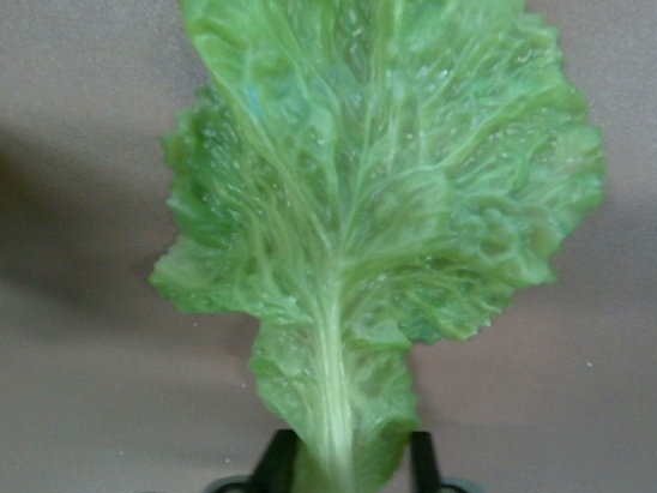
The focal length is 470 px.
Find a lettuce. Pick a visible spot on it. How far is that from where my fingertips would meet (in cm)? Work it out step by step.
Where the fingertips would meet: pixel (356, 459), depth ≈ 16.4 cm
Lettuce: pixel (385, 162), depth ≈ 11.5 cm
Ahead = object depth - fingertip depth = 11.5 - 16.4 = -4.9 cm
Right of the fingertips ≈ 1.0 cm
Down from the fingertips ≈ -9.1 cm
Total distance = √(ahead² + right² + down²) = √((-4.9)² + 1.0² + (-9.1)²) = 10.4 cm
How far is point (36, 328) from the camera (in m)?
0.153
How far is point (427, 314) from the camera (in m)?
0.138
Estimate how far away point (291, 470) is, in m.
0.143
